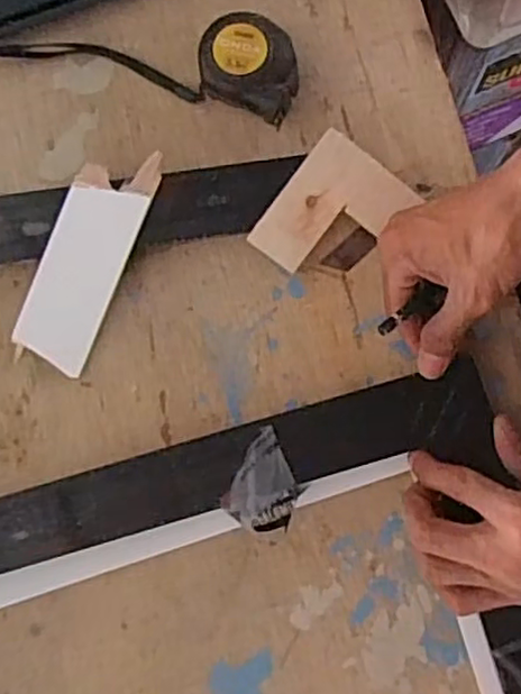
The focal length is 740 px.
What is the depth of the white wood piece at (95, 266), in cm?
48.0
